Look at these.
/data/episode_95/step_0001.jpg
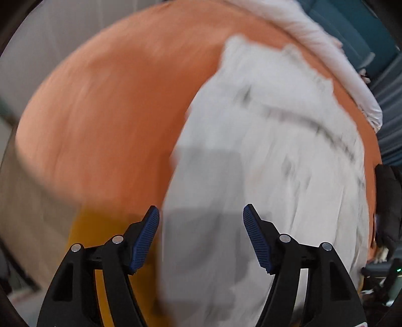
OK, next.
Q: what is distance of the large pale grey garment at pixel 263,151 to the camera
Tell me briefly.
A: 187 mm or so.
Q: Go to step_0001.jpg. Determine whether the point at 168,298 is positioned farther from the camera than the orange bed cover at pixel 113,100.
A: no
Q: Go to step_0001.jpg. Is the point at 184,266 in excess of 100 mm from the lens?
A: yes
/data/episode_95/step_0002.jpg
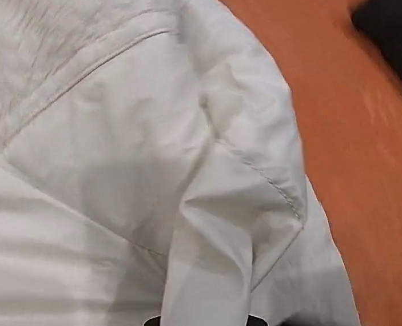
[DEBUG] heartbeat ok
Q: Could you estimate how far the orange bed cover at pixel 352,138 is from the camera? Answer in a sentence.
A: It's about 383 mm away.
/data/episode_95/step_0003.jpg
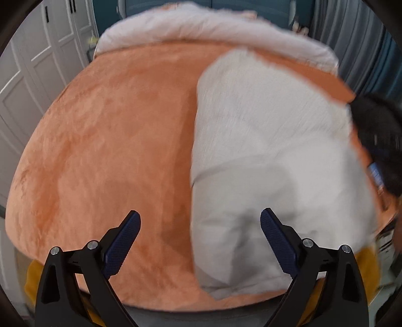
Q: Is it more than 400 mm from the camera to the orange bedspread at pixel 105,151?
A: no
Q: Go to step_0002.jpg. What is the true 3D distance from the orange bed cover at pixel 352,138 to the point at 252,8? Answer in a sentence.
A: My estimate is 298 mm.
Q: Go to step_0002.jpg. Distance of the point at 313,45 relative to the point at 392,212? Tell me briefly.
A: Best guess: 291 mm.
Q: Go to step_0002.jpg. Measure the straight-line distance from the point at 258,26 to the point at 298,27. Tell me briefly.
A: Around 72 mm.
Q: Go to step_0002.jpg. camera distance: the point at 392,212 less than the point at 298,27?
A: yes
